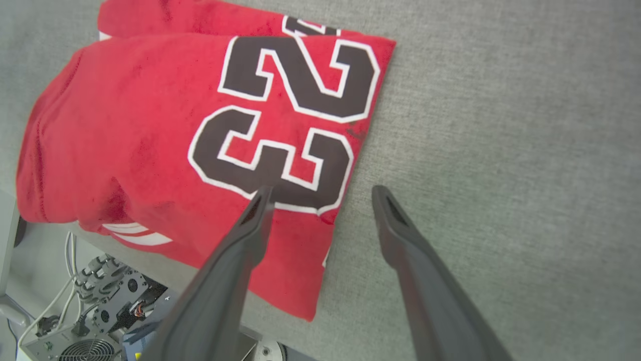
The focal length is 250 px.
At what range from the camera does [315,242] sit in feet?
0.412

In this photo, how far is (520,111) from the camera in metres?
0.113

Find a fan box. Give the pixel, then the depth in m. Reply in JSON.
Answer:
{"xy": [75, 346], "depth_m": 0.509}

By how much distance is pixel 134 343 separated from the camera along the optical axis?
1.238ft

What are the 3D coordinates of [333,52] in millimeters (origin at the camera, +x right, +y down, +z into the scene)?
(7, -62, 121)

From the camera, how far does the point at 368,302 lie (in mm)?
138

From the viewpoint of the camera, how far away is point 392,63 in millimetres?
127

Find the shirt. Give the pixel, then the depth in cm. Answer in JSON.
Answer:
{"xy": [150, 125], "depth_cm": 13.6}

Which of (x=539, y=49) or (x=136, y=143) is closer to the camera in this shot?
(x=539, y=49)

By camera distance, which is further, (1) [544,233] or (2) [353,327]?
(2) [353,327]

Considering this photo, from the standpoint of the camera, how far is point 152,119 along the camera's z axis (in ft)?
0.449

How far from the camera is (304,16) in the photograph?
0.139 meters

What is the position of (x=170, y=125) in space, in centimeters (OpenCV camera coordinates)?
(-8.3, -2.9, 13.4)

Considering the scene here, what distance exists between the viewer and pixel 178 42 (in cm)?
14.2

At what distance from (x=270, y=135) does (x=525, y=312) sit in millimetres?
154

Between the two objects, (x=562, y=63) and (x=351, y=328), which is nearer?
(x=562, y=63)

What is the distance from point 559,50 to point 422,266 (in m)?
0.125

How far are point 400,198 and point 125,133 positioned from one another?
0.515 ft

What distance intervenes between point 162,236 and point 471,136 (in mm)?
188
